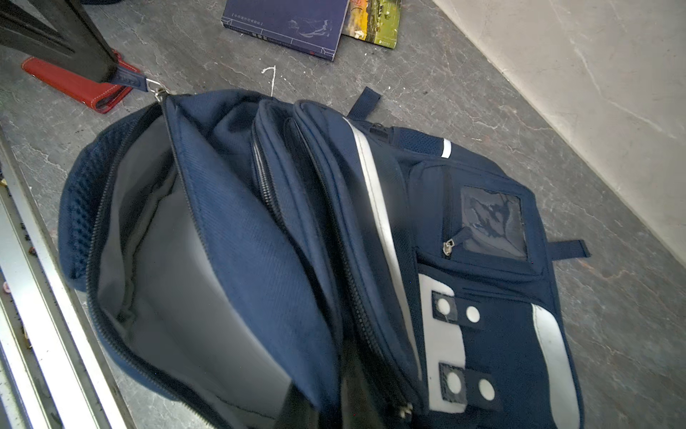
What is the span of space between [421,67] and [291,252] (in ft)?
1.509

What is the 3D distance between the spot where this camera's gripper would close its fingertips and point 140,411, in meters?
0.256

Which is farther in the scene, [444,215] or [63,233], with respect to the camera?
[444,215]

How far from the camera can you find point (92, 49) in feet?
0.460

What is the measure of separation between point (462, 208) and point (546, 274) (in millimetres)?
109

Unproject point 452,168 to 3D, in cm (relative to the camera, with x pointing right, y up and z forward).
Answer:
(15.9, 5.5, 30.8)

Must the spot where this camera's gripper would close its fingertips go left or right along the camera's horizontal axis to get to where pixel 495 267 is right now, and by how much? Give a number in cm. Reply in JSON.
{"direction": "right", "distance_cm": 18.1}

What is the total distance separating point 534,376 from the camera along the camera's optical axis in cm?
22.3

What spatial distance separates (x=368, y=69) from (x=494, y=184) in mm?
261

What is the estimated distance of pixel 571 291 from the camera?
339 millimetres

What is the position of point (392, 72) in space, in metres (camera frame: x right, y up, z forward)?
(0.108, 0.228, 0.411)

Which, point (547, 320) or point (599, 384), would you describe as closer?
point (547, 320)

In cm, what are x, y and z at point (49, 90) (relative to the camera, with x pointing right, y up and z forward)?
(-36.0, 15.0, 30.9)

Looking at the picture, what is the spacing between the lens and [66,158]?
287 millimetres

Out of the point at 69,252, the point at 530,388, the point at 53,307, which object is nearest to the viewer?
the point at 69,252

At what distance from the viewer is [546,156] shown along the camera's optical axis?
0.408m

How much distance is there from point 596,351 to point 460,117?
1.182 ft

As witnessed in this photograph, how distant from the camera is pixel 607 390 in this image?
0.305m

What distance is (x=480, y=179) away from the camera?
30.7 centimetres

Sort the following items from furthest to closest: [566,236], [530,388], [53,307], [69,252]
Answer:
[566,236] > [53,307] > [530,388] > [69,252]

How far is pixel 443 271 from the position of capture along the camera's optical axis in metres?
0.251

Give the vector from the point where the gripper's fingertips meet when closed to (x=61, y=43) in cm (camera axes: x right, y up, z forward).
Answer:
(-14.9, 14.1, 4.1)

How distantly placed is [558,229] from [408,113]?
284 mm

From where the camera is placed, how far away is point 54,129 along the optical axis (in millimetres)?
295

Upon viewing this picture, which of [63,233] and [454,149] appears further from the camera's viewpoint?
[454,149]

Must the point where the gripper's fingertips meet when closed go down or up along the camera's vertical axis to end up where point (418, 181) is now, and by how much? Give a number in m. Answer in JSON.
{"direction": "up", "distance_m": 0.088}

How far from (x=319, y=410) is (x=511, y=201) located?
0.316 m
